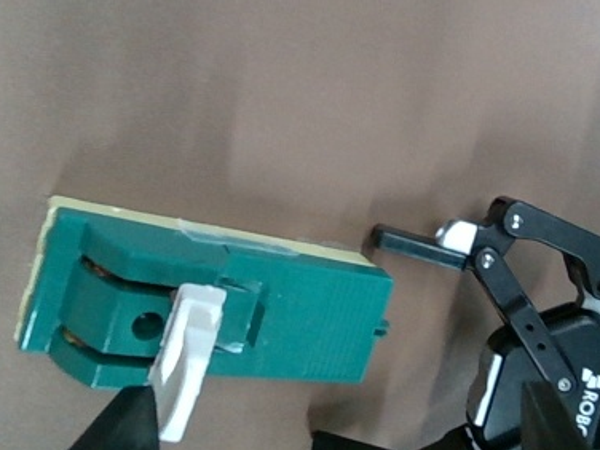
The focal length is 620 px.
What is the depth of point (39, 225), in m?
0.20
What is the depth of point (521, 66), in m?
0.28
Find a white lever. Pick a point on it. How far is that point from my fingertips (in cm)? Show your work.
Where the fingertips would meet: at (341, 393), depth ≈ 16.4 cm
White lever: at (195, 318), depth ≈ 16.6 cm
Forward = object depth - fingertip depth = 16.6 - 16.4 = 0.2 cm
Right of the fingertips ≈ -3.9 cm
Down from the fingertips ≈ -1.9 cm
Straight-line distance = √(forward² + right² + down²) = √(0.2² + (-3.9)² + (-1.9)²) = 4.3 cm
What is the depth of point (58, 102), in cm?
19.4
